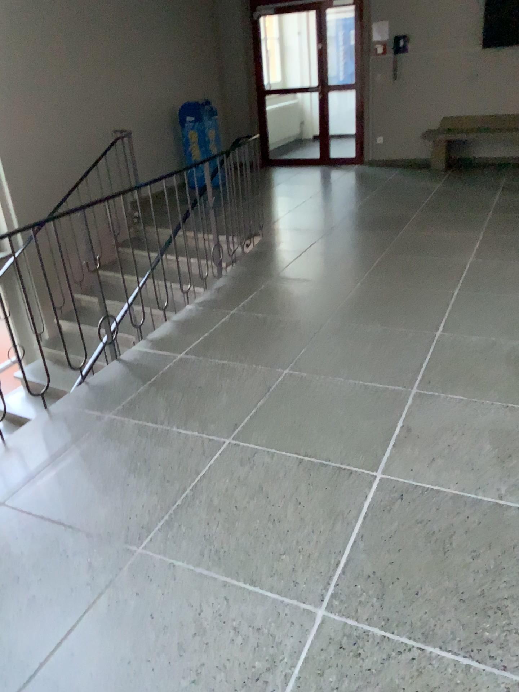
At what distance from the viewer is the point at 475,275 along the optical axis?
4.08 meters

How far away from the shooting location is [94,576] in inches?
75.9

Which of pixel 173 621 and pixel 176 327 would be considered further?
pixel 176 327

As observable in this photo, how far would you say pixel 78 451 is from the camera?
8.48 ft

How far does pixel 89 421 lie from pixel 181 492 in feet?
2.47

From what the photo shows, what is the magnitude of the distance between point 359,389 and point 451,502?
87 centimetres

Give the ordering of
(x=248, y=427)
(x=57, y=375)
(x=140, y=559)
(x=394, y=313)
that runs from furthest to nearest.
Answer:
(x=394, y=313)
(x=57, y=375)
(x=248, y=427)
(x=140, y=559)

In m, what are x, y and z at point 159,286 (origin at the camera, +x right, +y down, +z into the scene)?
(-0.78, -0.41, 4.51)

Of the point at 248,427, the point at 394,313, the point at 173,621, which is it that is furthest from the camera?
the point at 394,313

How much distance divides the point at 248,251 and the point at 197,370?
1.96 metres

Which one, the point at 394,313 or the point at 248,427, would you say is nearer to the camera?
the point at 248,427

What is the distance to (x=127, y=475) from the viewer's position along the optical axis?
7.89 ft

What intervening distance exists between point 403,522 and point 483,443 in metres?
0.59

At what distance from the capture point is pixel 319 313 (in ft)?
12.2

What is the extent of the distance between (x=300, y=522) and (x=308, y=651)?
501mm

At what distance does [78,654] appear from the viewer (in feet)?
5.50

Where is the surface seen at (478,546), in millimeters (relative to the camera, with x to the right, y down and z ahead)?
(732, 690, 1902)

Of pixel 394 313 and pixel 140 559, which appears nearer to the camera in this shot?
pixel 140 559

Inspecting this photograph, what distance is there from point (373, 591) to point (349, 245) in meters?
3.48

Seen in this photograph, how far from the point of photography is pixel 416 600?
5.71ft

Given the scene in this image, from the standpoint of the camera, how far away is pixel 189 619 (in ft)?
5.75

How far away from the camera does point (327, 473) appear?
2.31 meters

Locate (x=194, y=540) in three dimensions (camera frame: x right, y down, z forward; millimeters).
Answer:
(-227, 720, 2037)
